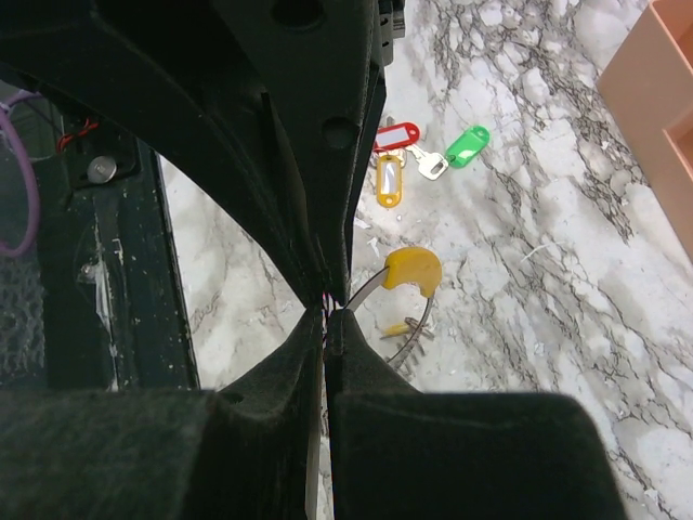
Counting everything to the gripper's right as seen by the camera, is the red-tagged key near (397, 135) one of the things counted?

yes

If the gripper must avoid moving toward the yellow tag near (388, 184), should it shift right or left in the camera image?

left

